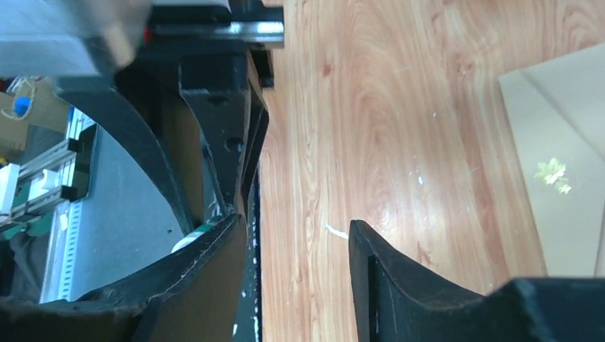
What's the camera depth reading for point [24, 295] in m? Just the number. 0.915
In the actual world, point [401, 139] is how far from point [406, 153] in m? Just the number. 0.018
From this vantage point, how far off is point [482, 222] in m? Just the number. 0.337
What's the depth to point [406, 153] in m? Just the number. 0.398
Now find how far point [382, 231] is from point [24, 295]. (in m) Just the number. 0.945
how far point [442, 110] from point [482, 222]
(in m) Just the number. 0.120
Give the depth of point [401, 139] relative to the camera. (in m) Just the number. 0.406
